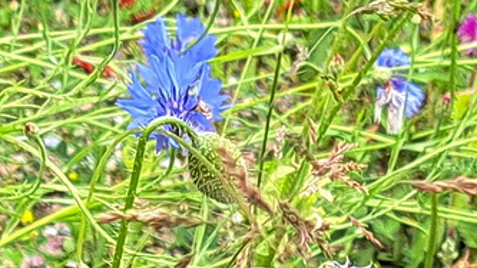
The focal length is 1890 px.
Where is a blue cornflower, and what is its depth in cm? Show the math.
Location: (175, 79)
Opposite edges: (165, 148), (181, 15)
Apparent size = √((181 - 165)² + (148 - 15)²) = 134 px
True size ≈ 4.1 cm
Depth = focal length · true size / apparent size = 1890 · 4.1 / 134 = 57.8 cm
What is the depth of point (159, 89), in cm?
57.7
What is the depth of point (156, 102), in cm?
57.6
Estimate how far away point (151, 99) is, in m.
0.577
